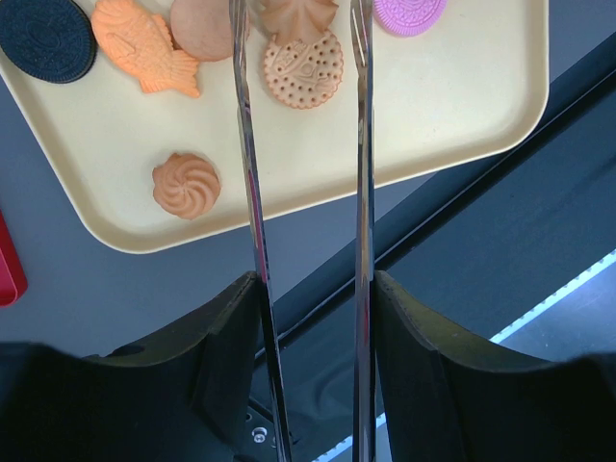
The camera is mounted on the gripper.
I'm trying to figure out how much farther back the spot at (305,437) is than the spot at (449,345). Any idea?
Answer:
approximately 26 centimetres
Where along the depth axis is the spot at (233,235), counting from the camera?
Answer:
approximately 27 centimetres
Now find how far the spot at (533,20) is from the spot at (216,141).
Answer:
approximately 21 centimetres
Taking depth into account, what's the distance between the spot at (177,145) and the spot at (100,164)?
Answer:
approximately 5 centimetres
